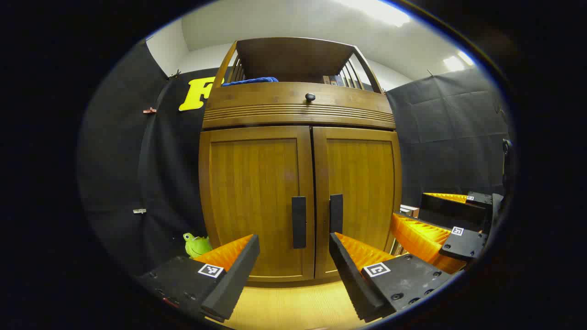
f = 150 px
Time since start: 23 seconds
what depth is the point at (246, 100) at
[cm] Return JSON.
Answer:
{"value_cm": 33.6}
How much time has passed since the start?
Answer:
23 seconds have passed since the start.
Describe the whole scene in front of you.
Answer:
A brown wooden cabinet with two closed doors stands in the middle, with a panel and a round dark knob above the doors and an open section with slatted sides on top. Black sheeting covers the walls around it, and a yellow letter F hangs on the left. Black gripper parts with orange fingers reach in from the bottom of the view.
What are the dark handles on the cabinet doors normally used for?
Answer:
Pulling the doors open
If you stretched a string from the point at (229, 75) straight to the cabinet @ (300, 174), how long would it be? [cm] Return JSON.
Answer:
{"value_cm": 55.2}
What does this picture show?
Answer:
It shows a wooden two-door cabinet seen through a round wide-angle view, with orange-tipped gripper fingers in front of it.
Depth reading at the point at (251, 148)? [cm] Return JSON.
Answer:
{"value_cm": 33.2}
